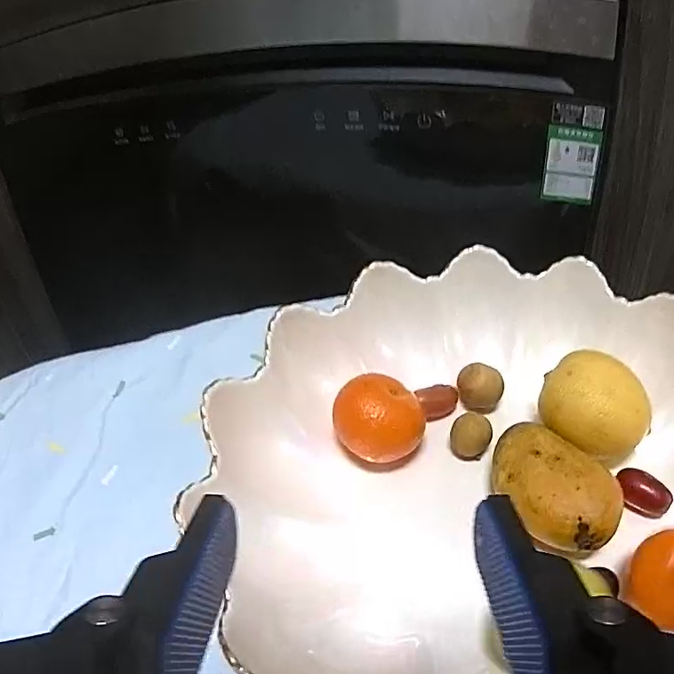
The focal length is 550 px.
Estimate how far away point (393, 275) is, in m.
0.31
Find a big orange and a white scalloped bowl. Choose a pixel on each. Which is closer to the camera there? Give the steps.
Big orange: at (378, 419), depth ≈ 26.0 cm
White scalloped bowl: at (358, 615), depth ≈ 21.9 cm
Compare the depths: 21.9 < 26.0
Closer to the camera: white scalloped bowl
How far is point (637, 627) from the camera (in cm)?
7.0
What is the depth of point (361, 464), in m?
0.28
